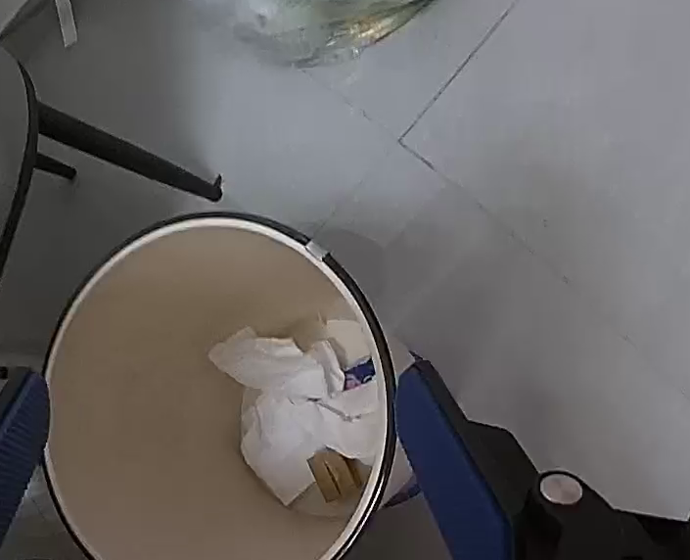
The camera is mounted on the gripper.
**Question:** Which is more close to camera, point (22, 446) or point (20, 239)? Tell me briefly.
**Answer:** Should be point (22, 446).

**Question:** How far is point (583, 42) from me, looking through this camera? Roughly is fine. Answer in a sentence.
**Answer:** It's roughly 73 centimetres from the lens.

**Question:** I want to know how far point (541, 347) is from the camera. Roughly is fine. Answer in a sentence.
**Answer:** That's 68 centimetres.

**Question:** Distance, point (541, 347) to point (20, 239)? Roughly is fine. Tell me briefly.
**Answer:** Straight line: 87 centimetres.

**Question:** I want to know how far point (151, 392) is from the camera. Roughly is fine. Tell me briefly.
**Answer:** Somewhere near 46 centimetres.

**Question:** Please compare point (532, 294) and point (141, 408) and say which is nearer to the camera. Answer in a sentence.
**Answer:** It looks like point (141, 408) is nearer.

